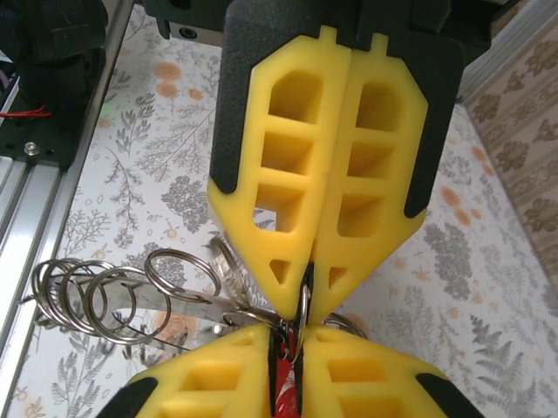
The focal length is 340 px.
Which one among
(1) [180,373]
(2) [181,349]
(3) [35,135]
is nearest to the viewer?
(1) [180,373]

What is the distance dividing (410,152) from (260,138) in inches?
1.33

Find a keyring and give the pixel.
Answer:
(302, 306)

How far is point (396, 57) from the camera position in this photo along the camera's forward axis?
0.071m

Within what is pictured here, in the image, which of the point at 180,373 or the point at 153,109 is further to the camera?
the point at 153,109

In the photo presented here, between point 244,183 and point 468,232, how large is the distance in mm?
572

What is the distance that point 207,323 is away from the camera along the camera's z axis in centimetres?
33.3

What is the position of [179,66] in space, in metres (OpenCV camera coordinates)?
(-0.153, -0.212, 0.506)

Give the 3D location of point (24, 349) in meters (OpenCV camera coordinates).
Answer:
(-0.208, 0.114, 0.273)

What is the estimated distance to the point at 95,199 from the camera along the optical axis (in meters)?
0.357

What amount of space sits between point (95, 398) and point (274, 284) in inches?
11.05

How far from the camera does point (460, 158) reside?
659 millimetres

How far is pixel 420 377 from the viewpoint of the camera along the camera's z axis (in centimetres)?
6.3

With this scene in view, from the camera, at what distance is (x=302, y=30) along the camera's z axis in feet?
0.221

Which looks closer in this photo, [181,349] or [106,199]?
[181,349]

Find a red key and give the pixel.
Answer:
[283,387]

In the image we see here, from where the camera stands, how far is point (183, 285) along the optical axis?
1.129ft

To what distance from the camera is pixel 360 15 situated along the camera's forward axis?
0.224 feet

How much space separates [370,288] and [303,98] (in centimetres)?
38.6
